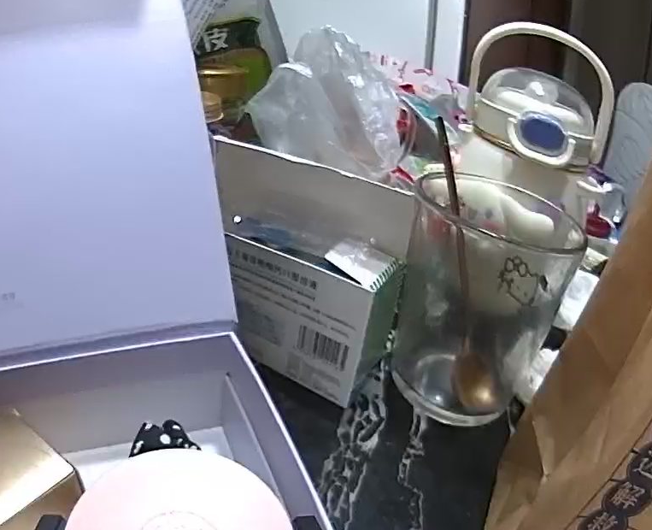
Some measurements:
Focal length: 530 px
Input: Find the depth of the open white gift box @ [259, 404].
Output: ~0.185 m
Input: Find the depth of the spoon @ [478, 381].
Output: ~0.254 m
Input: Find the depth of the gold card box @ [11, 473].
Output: ~0.147 m
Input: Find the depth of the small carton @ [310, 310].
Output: ~0.250 m
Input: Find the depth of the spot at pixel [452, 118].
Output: ~0.619 m
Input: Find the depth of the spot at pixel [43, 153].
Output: ~0.187 m
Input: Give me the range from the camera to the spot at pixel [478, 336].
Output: ~0.240 m
